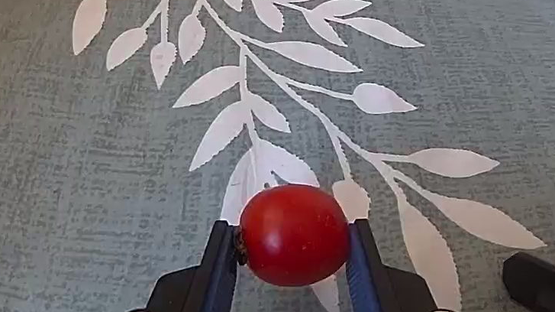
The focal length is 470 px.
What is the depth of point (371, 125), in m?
0.20
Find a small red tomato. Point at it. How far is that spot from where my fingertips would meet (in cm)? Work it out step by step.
Where the fingertips would meet: at (289, 237), depth ≈ 13.1 cm
Small red tomato: at (293, 229), depth ≈ 10.9 cm
Forward = object depth - fingertip depth = 10.9 - 13.1 = -2.2 cm
Right of the fingertips ≈ 0.1 cm
Down from the fingertips ≈ -0.8 cm
Distance = sqrt(forward^2 + right^2 + down^2) = sqrt((-2.2)^2 + 0.1^2 + (-0.8)^2) = 2.3 cm
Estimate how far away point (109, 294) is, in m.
0.14
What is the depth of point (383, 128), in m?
0.20
